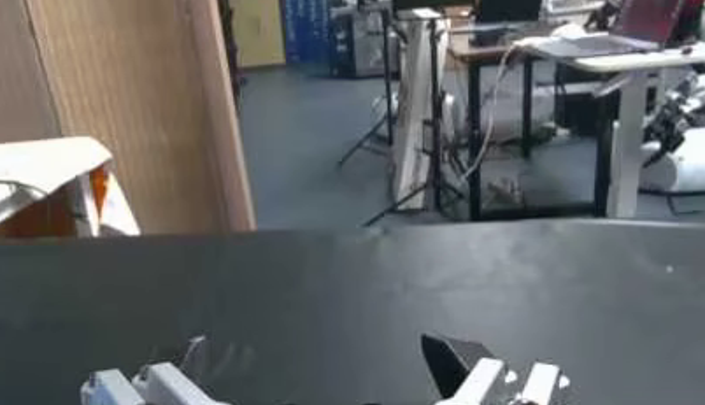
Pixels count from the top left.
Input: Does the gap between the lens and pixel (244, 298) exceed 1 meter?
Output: No
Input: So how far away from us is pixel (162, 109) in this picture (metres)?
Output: 1.94
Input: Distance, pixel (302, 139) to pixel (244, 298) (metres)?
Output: 3.65
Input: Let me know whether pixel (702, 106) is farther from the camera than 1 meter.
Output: Yes
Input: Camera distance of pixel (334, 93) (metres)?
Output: 5.43
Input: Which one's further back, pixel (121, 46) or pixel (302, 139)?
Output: pixel (302, 139)
